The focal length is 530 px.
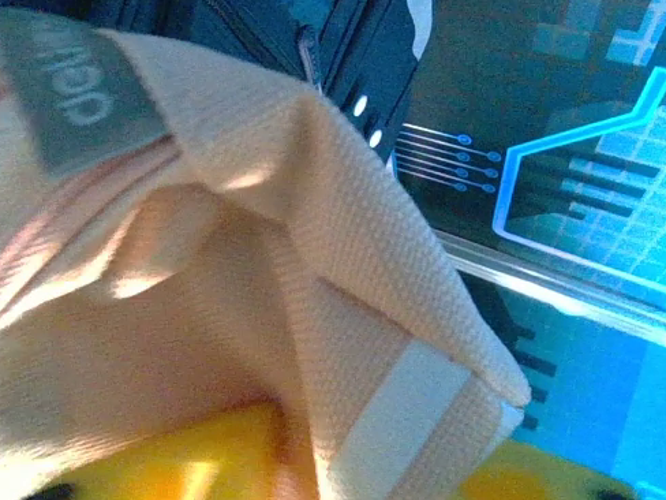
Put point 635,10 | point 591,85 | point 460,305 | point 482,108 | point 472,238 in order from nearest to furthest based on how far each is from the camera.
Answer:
point 460,305, point 635,10, point 591,85, point 482,108, point 472,238

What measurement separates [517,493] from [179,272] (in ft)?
0.194

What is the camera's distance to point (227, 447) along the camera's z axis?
0.074m

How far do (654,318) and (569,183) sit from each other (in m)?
0.303

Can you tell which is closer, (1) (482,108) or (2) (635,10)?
(2) (635,10)

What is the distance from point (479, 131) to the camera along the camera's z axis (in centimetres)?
63.1

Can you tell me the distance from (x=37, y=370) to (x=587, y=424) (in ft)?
2.736

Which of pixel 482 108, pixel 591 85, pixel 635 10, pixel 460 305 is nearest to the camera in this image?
pixel 460 305

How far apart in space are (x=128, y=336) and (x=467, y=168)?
66.4 centimetres

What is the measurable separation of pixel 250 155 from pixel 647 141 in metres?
0.563

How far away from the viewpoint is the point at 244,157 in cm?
7.6

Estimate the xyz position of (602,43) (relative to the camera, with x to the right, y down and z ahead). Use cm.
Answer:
(23.2, -17.8, 45.2)

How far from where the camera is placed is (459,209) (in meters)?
0.808

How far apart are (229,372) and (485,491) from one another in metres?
0.044

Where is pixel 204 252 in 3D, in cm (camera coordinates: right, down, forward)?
(-2.1, 0.0, 8.6)

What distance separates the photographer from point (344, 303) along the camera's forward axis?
0.075 m

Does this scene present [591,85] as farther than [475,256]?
No

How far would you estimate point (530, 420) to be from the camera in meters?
0.791

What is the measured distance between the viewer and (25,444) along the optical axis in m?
0.091

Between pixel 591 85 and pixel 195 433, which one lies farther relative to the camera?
pixel 591 85

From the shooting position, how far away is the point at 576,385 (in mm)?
795

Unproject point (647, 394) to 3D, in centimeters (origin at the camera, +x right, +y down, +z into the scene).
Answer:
(45.5, 20.8, 77.2)

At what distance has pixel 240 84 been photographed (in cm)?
7.9
